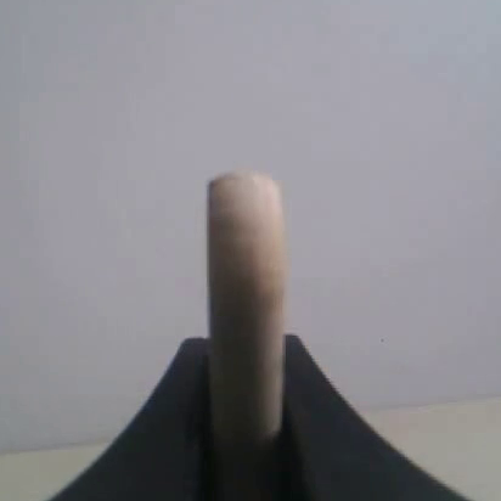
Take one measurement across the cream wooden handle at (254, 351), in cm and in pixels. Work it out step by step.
Actual size ≈ 1.1 cm
Edge pixels: (210, 351), (283, 351)
Apparent size = 283 - 210 = 73 px
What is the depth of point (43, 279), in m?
0.534
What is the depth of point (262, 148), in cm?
52.1
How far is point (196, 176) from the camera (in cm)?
52.2
